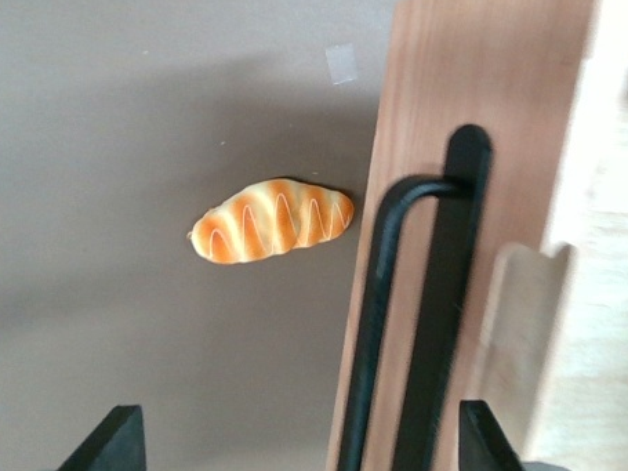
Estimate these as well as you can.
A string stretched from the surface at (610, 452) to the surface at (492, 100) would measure 293 millimetres.
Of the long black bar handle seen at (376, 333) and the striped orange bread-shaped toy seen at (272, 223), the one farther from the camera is the striped orange bread-shaped toy.
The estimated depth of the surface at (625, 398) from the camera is 347 millimetres.
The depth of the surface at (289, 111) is 440 millimetres.
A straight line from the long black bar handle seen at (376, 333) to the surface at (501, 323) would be 48 millimetres long.
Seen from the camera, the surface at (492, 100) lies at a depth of 187 millimetres.
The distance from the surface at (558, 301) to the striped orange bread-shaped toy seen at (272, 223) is 274 millimetres.
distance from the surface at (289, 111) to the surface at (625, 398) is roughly 323 millimetres
